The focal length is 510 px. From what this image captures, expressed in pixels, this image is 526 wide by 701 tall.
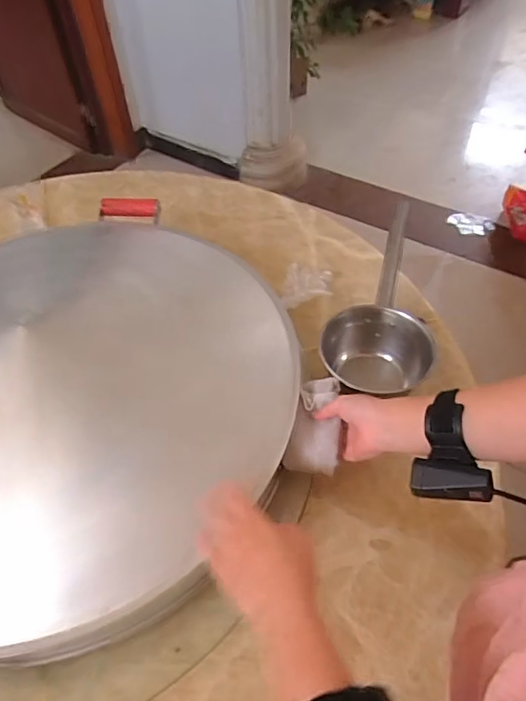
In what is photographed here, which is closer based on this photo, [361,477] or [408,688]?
[408,688]

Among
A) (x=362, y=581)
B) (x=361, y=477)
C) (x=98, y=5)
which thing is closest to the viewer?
(x=362, y=581)

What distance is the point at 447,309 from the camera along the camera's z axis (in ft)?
6.195

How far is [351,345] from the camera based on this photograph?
0.801m

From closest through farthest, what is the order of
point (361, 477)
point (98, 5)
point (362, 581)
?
point (362, 581)
point (361, 477)
point (98, 5)

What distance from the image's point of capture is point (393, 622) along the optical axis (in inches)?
22.08

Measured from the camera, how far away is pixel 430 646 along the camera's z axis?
21.38 inches

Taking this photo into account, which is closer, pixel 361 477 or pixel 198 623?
pixel 198 623

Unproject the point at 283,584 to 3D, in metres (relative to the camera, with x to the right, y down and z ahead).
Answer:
(0.016, 0.177, 0.383)

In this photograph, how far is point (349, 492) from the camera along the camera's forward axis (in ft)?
2.132

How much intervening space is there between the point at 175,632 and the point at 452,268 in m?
1.740

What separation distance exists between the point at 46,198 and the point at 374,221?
57.33 inches

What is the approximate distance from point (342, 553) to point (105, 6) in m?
2.438

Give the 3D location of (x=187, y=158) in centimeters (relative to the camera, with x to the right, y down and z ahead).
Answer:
(-35.8, -90.7, 238.8)

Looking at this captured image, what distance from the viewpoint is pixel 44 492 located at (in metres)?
0.561

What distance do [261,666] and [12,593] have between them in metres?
0.267

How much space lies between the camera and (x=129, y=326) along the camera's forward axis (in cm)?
77.5

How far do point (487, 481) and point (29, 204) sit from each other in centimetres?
97.1

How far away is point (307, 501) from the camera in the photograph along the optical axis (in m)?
0.647

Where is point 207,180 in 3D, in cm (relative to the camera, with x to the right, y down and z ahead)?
(-12.1, -36.9, 109.6)

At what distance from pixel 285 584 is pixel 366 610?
0.242 m

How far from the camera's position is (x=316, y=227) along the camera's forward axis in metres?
0.998

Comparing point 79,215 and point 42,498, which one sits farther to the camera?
point 79,215
